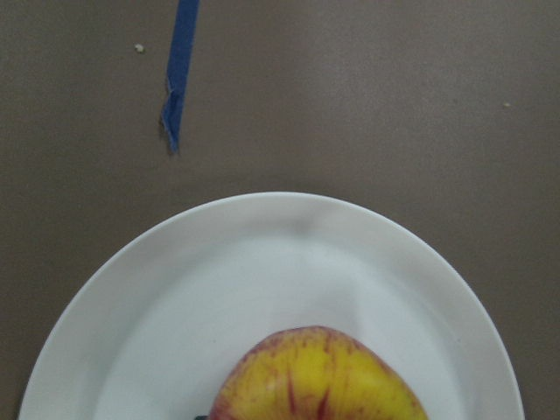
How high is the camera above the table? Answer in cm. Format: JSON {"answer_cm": 17.6}
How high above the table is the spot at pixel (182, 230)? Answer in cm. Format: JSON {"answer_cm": 1.5}
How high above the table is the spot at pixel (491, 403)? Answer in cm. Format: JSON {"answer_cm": 1.7}
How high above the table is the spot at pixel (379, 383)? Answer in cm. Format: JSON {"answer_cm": 3.6}
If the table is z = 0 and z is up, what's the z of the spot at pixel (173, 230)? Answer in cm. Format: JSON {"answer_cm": 1.7}
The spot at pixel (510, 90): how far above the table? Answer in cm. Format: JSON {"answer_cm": 0.0}
